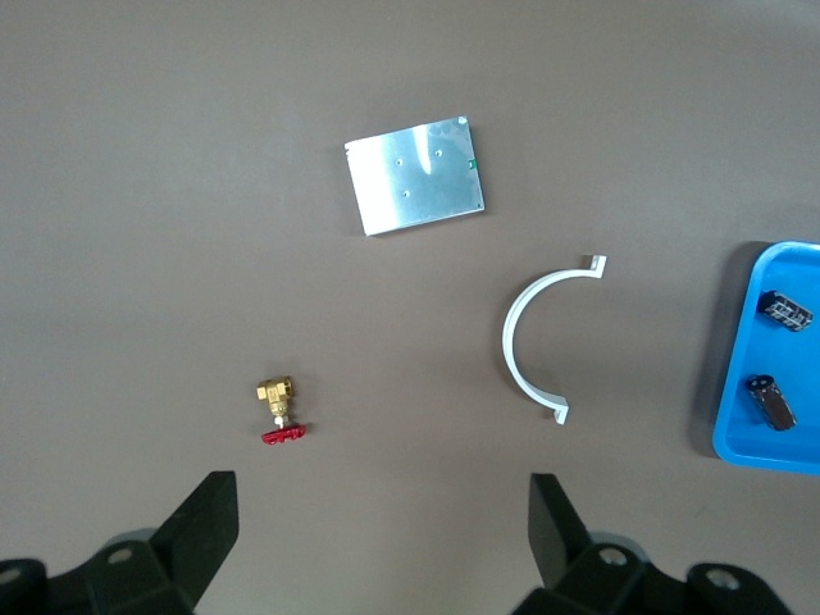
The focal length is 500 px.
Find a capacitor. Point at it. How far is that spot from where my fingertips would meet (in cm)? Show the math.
Where the fingertips would meet: at (382, 500), depth ≈ 16.4 cm
Capacitor: at (761, 387), depth ≈ 57.1 cm
Forward = object depth - fingertip depth = 57.1 - 16.4 = 40.7 cm
Right of the fingertips ≈ 41.4 cm
Down from the fingertips ≈ 2.5 cm
Straight-line distance = sqrt(forward^2 + right^2 + down^2) = sqrt(40.7^2 + 41.4^2 + 2.5^2) = 58.1 cm
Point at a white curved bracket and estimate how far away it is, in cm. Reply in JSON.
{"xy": [556, 402], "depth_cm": 57.6}
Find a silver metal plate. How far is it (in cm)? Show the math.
Pixel: (414, 176)
Opposite edges: (355, 189), (475, 162)
Size in pixels = sqrt((475 - 355)^2 + (189 - 162)^2) = 123 px
Actual size ≈ 13.0 cm
Distance from the camera = focal length * actual size / size in pixels = 500 * 13.0 / 123 = 52.8 cm
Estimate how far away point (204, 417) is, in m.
0.612
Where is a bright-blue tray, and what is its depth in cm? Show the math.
Pixel: (766, 349)
Opposite edges: (766, 249), (766, 468)
Size in pixels = 468 - 249 = 219 px
Actual size ≈ 25.8 cm
Distance from the camera = focal length * actual size / size in pixels = 500 * 25.8 / 219 = 58.9 cm
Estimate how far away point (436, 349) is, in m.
0.593
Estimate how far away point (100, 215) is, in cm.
57.2
